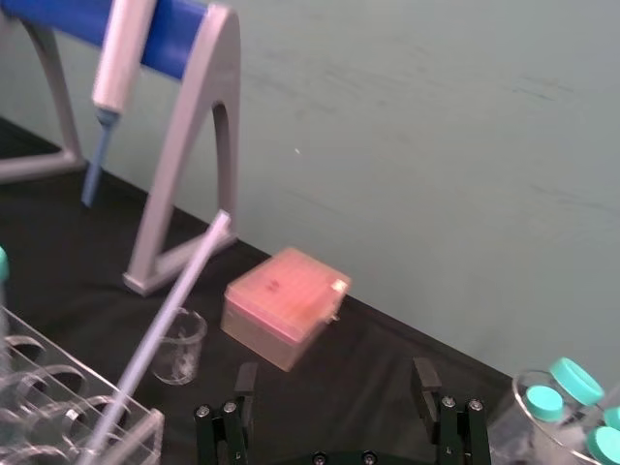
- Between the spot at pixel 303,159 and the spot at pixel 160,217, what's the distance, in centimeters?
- approximately 42.1 cm
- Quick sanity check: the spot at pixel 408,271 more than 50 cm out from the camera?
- yes
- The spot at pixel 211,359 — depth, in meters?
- approximately 0.339 m
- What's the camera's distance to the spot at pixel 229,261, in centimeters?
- approximately 47.3 cm
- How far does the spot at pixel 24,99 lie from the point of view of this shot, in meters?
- approximately 1.022 m
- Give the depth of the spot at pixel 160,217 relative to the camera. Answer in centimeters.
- approximately 36.1 cm
